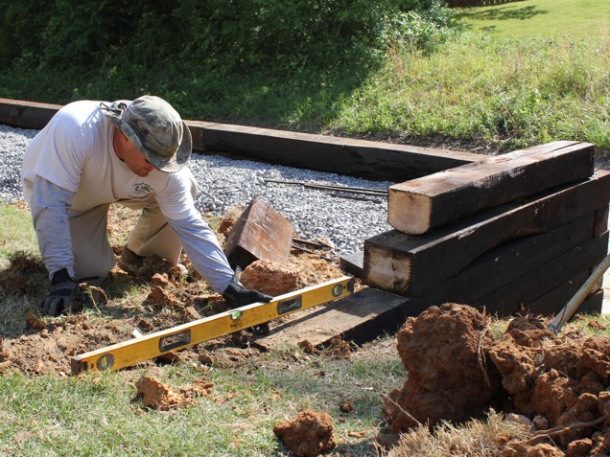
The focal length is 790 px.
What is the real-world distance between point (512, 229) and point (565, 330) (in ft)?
2.62

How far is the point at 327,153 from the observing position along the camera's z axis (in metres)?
7.99

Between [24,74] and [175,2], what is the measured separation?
11.3 ft

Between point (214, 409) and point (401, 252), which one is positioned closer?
point (214, 409)

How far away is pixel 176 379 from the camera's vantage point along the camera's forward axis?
11.9 ft

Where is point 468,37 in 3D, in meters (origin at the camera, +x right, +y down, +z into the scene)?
(2.89, -3.37, 14.03)

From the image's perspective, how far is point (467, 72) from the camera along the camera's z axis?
434 inches

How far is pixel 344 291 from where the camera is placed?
4.75 meters

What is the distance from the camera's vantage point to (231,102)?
1190 centimetres

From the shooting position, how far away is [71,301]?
4314 mm

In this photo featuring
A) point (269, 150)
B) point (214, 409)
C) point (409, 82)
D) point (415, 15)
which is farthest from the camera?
point (415, 15)

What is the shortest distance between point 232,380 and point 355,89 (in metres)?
8.08

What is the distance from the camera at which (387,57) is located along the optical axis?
12.4m

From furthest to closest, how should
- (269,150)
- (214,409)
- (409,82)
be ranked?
(409,82) > (269,150) > (214,409)

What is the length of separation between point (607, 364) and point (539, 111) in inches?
274

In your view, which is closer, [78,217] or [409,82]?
[78,217]

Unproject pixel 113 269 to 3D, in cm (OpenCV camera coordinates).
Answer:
(-131, 28, 536)

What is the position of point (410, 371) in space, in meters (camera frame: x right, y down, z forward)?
(0.43, 0.58, 3.21)

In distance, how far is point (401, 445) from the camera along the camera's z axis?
2.92 m

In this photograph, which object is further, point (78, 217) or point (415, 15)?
point (415, 15)

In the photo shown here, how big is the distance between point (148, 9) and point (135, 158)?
11228mm

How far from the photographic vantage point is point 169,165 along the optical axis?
14.0 feet

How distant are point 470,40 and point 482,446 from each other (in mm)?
11888
